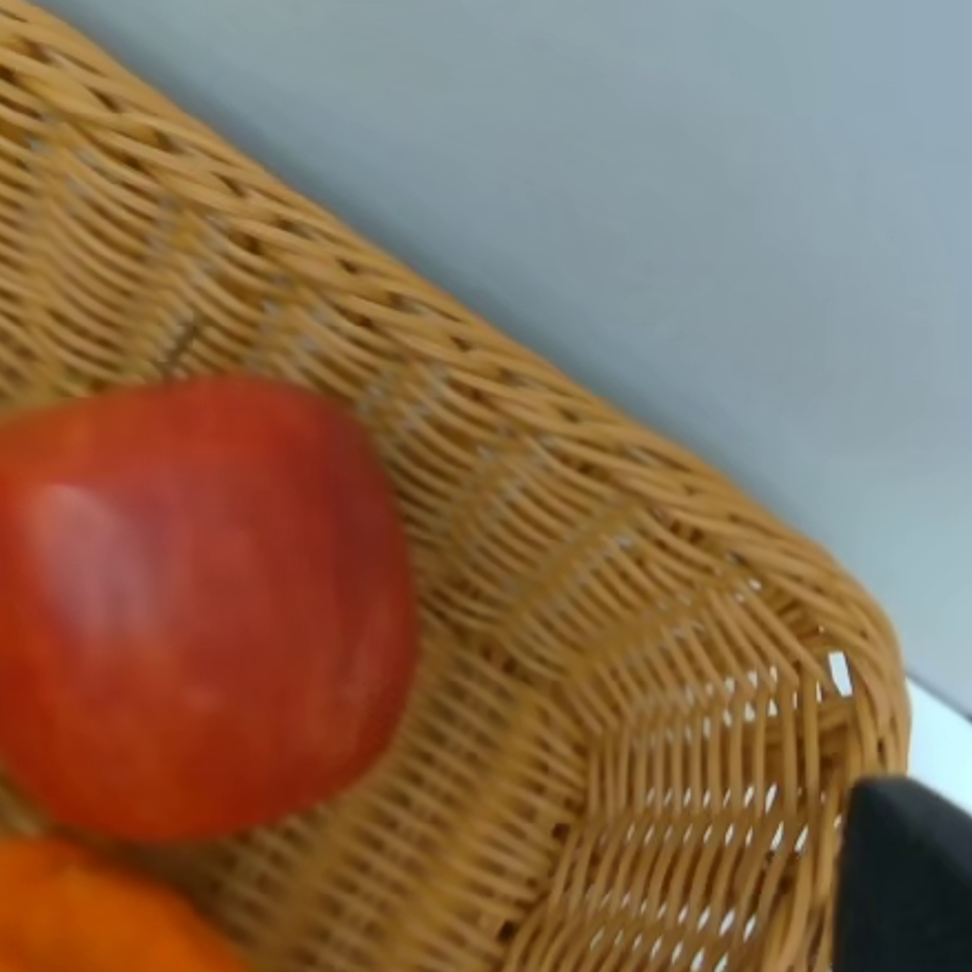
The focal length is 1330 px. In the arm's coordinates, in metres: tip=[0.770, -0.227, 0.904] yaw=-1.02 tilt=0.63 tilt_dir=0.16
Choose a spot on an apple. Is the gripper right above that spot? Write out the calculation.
Apple: at (174, 600)
Where the gripper would land: (212, 820)
Gap right in the picture ≈ -0.009 m
Gap up in the picture ≈ 0.031 m
Picture right, in the arm's axes = (cos(yaw), sin(yaw)) = (cos(-1.02), sin(-1.02)) = (0.523, -0.852)
Picture up, in the arm's axes = (-sin(yaw), cos(yaw)) = (0.852, 0.523)
Move = gap right × picture right + gap up × picture up = -0.009 × (0.523, -0.852) + 0.031 × (0.852, 0.523) = (0.022, 0.024) m
New position = tip + move = (0.770, -0.227) + (0.022, 0.024) = (0.792, -0.203) m
Length of the move = √(0.022² + 0.024²) = 0.033 m
Lined up (within 0.02 m)? 0.033 ≥ 0.02, so no
